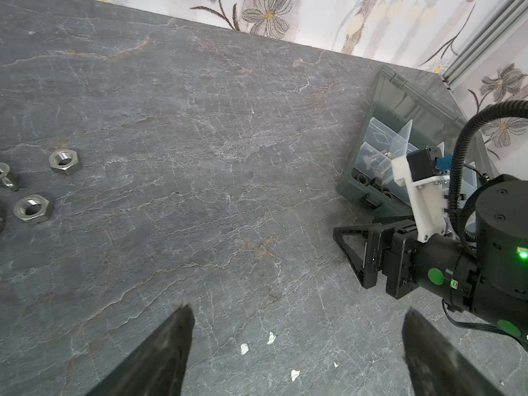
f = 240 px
The lateral offset of the silver nut at (33, 208) from the gripper fingertips is 26.1 centimeters to the left.
The silver nut at (33, 208) lies ahead of the gripper tips, along the gripper axis, by 14.7 centimeters.
